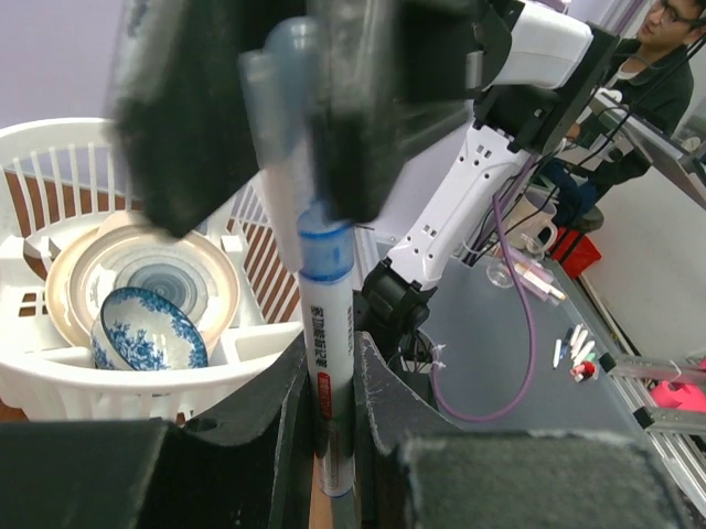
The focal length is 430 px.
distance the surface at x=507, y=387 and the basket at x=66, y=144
My estimate is 69.4 cm.
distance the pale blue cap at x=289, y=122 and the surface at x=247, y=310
My estimate is 53.0 cm.
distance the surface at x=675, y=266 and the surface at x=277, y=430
My estimate is 276.6 cm.
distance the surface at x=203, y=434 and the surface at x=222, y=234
My estimate is 61.3 cm.
